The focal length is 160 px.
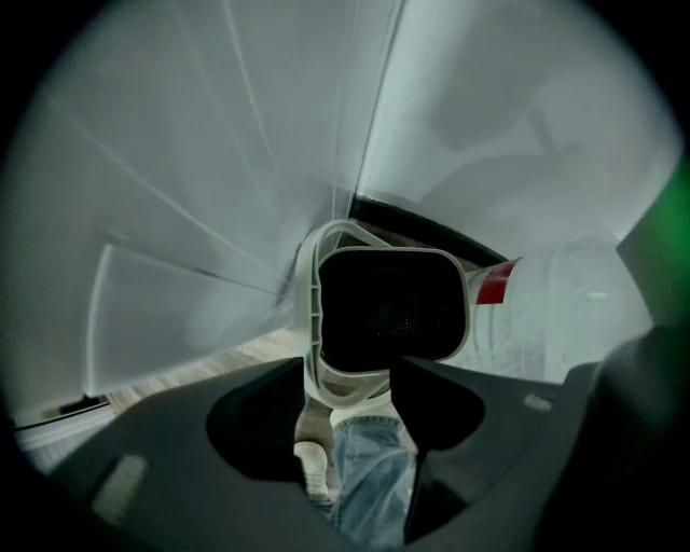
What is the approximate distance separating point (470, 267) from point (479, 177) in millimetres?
330

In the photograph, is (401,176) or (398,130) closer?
(398,130)

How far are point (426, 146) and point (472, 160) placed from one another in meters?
0.075

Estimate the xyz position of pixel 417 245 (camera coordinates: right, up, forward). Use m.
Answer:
(0.193, 0.086, 0.419)

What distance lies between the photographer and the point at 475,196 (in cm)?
23.5

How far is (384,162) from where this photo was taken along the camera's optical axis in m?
0.236

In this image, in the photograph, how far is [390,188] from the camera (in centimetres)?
28.7

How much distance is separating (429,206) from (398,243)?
13.1cm

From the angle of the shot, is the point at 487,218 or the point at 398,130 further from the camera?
the point at 487,218

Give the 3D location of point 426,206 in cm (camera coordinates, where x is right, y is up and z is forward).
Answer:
(16.6, 14.8, 30.6)

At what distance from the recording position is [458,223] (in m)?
0.318

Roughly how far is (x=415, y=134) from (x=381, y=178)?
10.4 cm

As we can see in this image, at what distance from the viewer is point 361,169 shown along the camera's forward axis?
264 mm

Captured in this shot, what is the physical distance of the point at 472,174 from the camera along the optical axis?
0.197 m

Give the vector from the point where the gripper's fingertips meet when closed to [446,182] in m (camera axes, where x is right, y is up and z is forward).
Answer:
(0.166, 0.218, 0.124)

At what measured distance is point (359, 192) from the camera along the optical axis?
319mm

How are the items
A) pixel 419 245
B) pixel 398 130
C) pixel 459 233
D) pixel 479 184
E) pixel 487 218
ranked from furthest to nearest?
pixel 419 245
pixel 459 233
pixel 487 218
pixel 479 184
pixel 398 130

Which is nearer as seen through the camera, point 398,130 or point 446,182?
point 398,130

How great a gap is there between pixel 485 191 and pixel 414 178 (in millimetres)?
131

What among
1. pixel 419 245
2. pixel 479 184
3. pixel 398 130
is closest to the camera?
pixel 398 130

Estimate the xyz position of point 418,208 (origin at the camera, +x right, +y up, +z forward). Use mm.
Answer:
(154, 147, 318)

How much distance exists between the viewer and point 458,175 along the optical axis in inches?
8.30

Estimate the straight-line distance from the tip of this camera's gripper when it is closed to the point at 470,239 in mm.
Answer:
417

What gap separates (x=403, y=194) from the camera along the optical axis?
0.963ft

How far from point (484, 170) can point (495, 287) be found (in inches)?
7.50
